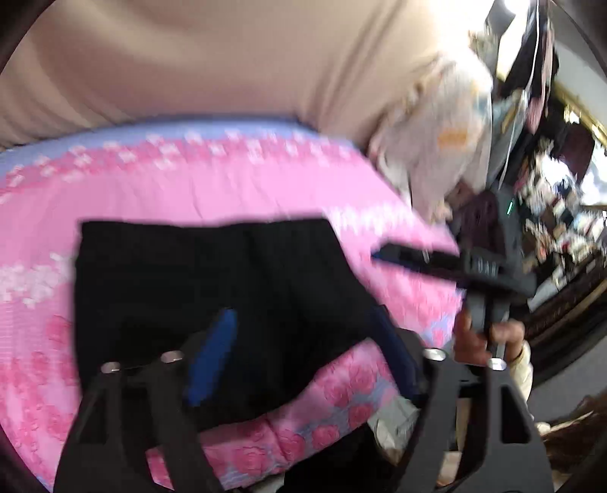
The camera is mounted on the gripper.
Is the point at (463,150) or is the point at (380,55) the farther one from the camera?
point at (463,150)
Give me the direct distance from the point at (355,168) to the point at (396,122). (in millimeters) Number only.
215
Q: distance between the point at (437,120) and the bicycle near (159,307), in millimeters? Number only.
No bicycle in view
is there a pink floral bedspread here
Yep
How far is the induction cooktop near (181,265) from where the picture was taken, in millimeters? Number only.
Not in frame
